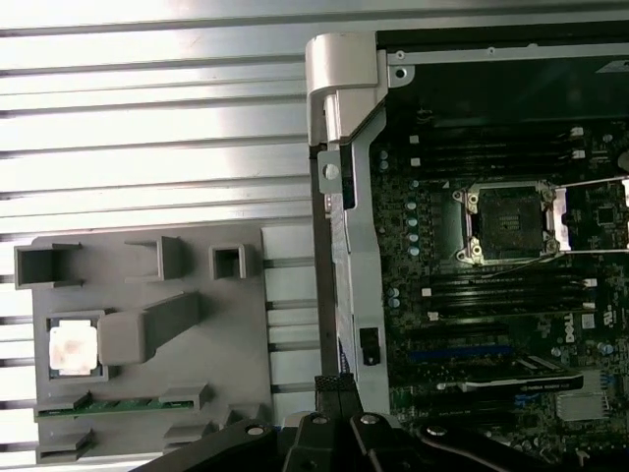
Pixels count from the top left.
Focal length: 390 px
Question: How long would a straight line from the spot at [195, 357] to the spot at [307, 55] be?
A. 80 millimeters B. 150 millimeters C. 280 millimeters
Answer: C.

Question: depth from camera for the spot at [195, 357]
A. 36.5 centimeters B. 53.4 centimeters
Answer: A.

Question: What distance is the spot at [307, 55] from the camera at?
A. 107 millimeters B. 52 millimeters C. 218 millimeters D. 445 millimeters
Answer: C.

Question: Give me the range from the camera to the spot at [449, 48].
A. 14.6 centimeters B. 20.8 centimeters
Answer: B.

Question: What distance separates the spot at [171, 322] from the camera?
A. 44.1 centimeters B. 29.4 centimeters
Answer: B.

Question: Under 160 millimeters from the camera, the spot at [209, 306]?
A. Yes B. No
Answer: B.

